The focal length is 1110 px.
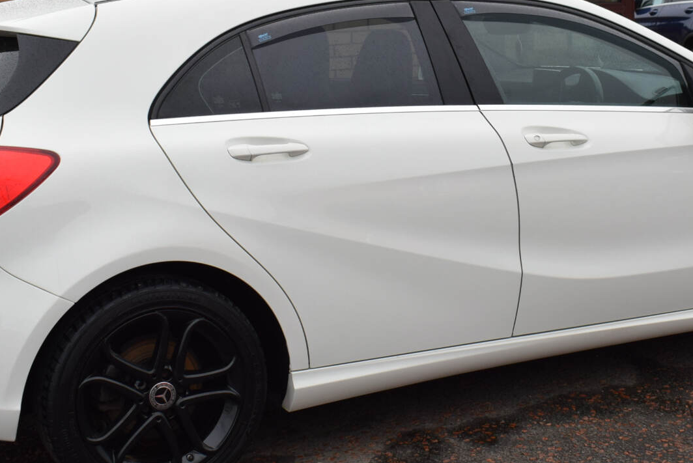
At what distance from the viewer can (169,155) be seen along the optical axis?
329cm

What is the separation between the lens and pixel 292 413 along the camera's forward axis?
167 inches

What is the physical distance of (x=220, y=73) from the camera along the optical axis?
3453 mm

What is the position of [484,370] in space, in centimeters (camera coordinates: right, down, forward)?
(56, 56, 448)

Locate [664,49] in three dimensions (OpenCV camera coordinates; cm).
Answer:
(122, -70, 420)

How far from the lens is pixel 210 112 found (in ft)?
11.2

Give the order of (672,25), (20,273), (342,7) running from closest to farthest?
(20,273) → (342,7) → (672,25)

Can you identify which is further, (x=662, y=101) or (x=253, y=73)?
(x=662, y=101)

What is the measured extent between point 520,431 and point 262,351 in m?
1.01

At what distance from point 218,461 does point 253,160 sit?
942 mm

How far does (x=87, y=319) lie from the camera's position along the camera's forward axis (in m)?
3.22

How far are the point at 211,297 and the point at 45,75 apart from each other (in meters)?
0.82

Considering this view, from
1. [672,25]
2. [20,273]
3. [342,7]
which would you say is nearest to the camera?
[20,273]

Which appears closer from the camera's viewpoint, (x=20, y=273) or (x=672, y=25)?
(x=20, y=273)

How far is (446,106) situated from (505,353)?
89cm

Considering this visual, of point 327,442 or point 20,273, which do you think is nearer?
point 20,273

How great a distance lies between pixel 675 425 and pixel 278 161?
1702 mm

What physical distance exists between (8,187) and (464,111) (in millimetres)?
1508

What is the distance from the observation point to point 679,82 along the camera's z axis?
13.9 ft

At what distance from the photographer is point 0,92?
325 cm

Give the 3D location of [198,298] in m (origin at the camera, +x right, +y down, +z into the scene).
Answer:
(-0.44, 0.20, 3.34)

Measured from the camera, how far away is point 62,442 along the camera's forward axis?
324 cm

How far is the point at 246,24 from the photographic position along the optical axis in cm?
353
